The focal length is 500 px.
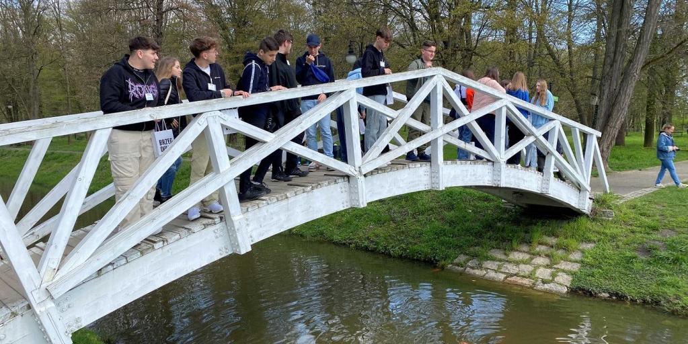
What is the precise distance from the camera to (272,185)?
5.23m

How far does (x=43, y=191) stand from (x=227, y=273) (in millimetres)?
15227

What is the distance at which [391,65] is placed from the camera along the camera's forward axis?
47.8 ft

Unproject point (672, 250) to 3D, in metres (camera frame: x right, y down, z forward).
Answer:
(5.17, 1.23, 7.81)

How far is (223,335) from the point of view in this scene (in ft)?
21.9

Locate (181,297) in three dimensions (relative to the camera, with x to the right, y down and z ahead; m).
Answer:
(-2.66, 2.05, 8.10)

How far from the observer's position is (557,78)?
1572 cm

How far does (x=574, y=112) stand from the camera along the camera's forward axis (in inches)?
704

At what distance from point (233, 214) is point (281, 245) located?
7647 millimetres

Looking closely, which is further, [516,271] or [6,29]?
[6,29]

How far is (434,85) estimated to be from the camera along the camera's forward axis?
5648 millimetres

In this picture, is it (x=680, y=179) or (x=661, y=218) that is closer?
(x=661, y=218)

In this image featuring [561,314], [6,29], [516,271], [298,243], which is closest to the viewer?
[561,314]

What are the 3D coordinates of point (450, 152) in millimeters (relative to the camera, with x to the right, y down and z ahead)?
(3702, -668, 17266)

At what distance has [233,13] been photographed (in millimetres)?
17547

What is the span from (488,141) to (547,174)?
176cm

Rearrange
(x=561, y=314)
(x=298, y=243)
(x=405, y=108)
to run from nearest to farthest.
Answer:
(x=405, y=108), (x=561, y=314), (x=298, y=243)

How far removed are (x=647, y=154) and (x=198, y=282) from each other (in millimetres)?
15969

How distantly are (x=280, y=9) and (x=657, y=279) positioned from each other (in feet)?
48.5

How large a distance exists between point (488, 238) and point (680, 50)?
8.39 metres

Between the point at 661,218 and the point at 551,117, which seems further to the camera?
the point at 661,218

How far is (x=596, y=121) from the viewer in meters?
12.8

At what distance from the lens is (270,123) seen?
508 cm
